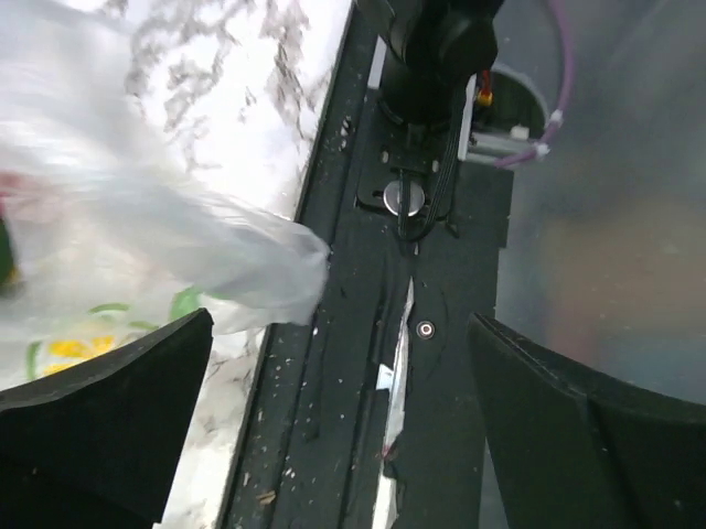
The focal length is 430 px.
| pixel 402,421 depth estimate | 272 mm. |
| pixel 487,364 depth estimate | 128 mm. |
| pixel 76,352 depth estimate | 282 mm. |
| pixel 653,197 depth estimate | 326 mm. |
